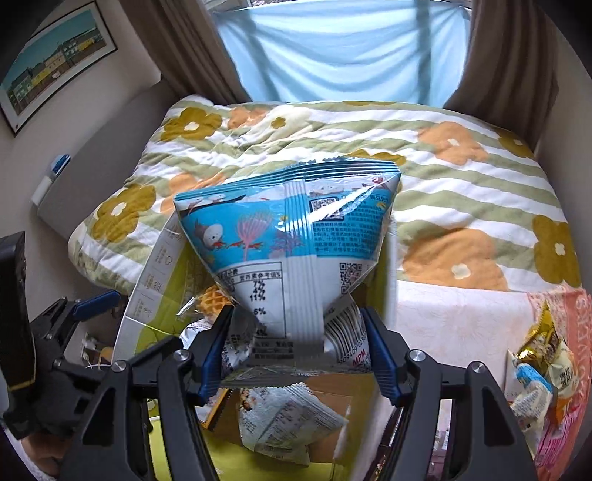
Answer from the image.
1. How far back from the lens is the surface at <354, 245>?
about 8.1 centimeters
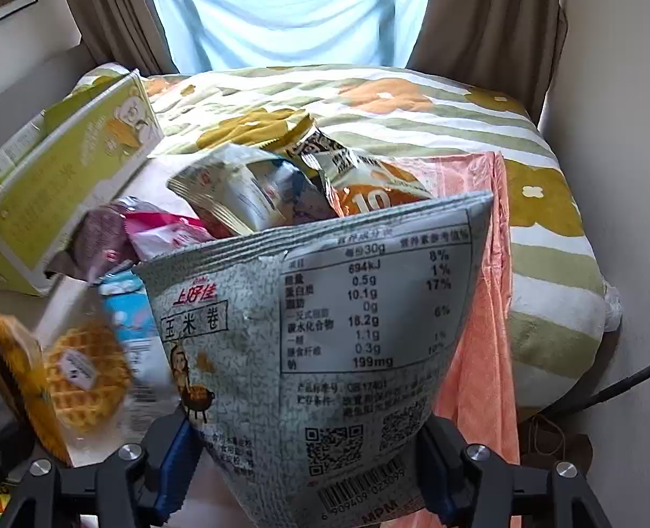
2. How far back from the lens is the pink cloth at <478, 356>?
about 15.6 centimeters
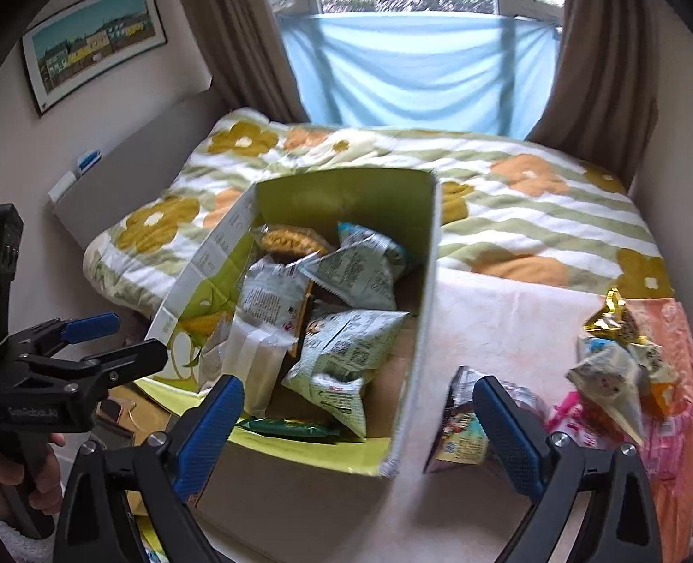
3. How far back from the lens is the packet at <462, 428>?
about 19.3 centimeters
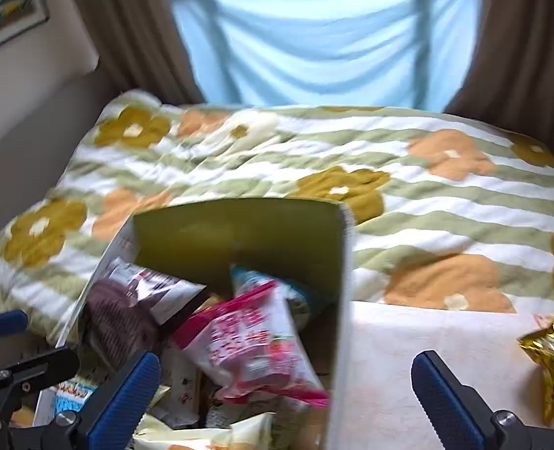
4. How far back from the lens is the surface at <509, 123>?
about 95.0 centimeters
